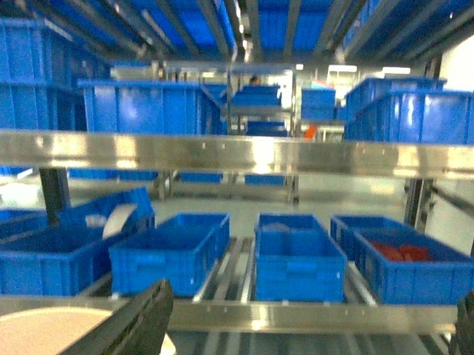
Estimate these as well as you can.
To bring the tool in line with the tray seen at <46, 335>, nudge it left.
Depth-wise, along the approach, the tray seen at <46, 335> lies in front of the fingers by 15 cm.
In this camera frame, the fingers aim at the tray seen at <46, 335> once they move down.
